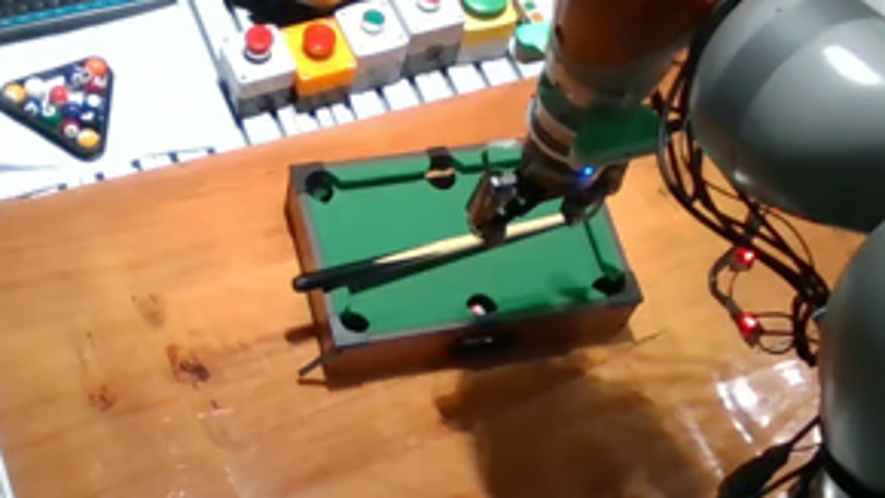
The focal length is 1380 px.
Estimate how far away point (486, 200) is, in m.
1.248
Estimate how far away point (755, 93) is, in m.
0.850
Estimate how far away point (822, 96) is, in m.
0.824
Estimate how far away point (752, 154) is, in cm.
85.7
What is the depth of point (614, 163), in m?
1.270
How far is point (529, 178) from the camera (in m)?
1.235
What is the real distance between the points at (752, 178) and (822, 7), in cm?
11.0
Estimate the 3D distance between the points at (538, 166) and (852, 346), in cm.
51.2
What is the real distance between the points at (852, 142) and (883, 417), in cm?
17.9
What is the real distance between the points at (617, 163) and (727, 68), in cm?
39.4
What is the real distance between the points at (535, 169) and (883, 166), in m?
0.425
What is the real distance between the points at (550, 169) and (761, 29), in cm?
35.3
